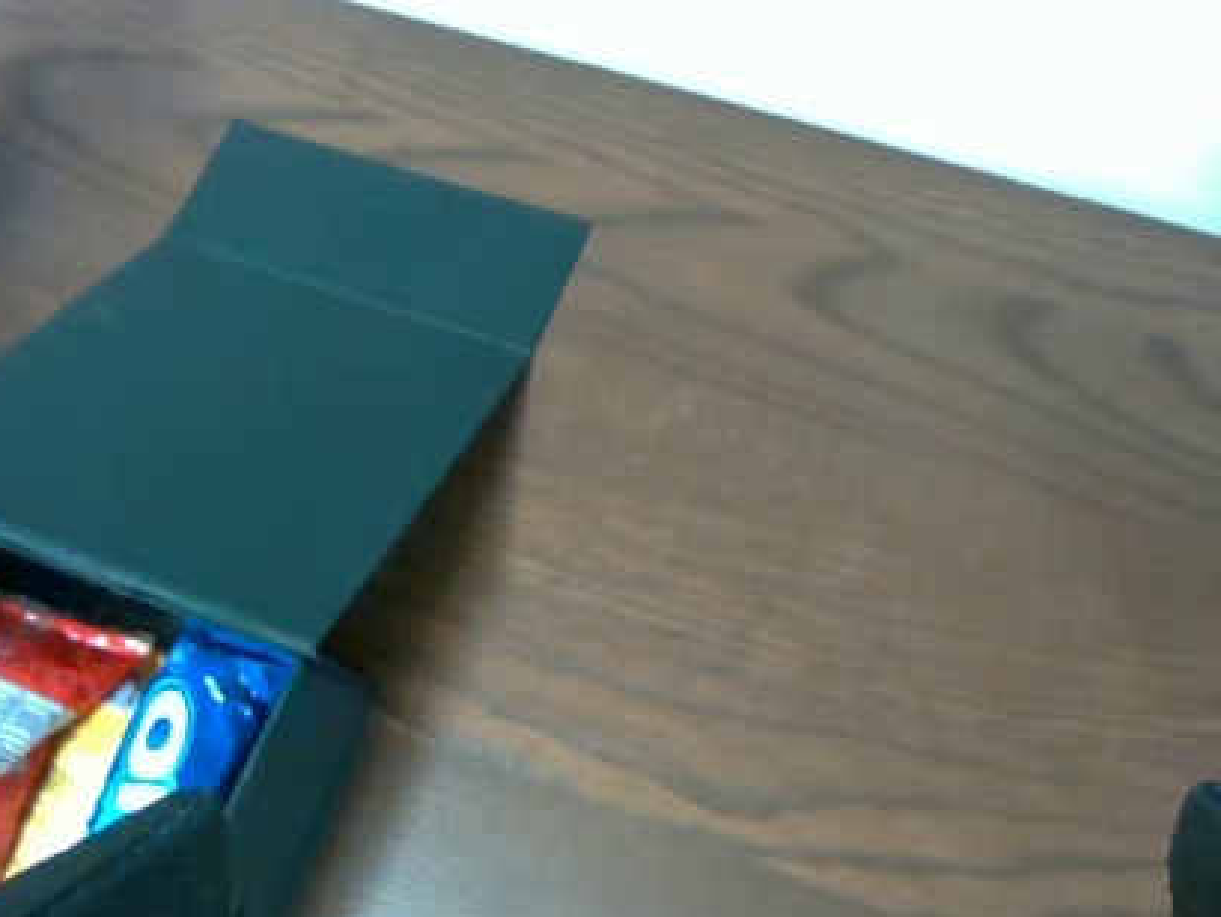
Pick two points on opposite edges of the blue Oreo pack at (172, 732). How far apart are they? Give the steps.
Physical size ≈ 4.1 cm
Edge pixels: (134, 712), (238, 768)
Apparent size = √((238 − 134)² + (768 − 712)²) = 118 px
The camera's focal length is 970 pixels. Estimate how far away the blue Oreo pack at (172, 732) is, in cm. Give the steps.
Distance from the camera = focal length × physical size ÷ apparent size = 970 × 4.1 ÷ 118 = 33.7 cm
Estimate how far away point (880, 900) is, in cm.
38.0
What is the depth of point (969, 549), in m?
0.426
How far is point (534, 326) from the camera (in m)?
0.462
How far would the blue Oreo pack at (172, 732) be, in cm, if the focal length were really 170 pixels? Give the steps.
Distance from the camera = focal length × physical size ÷ apparent size = 170 × 4.1 ÷ 118 = 5.9 cm
